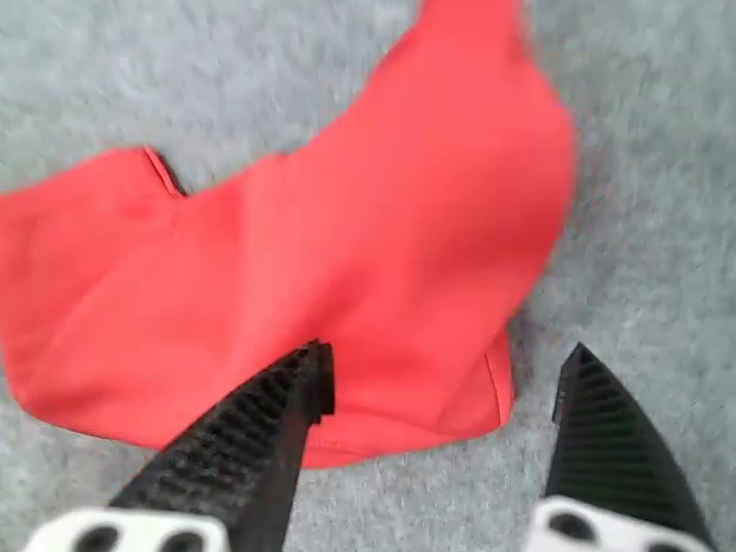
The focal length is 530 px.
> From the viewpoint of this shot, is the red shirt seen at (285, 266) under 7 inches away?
no
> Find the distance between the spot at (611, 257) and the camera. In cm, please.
That's 26.1 centimetres.
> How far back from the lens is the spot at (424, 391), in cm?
I'd estimate 24.1 centimetres.
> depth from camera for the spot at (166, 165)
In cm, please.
It's 28.4 centimetres away.
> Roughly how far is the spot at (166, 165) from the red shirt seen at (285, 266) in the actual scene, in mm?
I'd say 101 millimetres.
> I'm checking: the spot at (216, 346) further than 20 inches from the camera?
no
